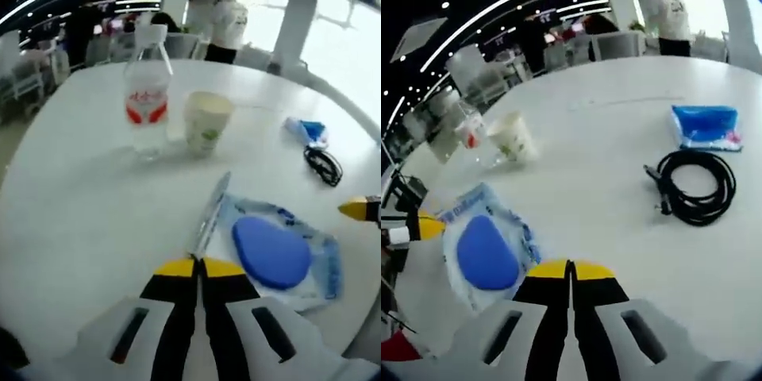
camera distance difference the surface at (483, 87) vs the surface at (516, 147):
1882mm
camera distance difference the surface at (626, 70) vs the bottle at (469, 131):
233mm
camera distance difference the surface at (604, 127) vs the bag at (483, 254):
106mm
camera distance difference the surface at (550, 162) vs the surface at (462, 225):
57mm
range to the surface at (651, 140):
228mm
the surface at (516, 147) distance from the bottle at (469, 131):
96mm
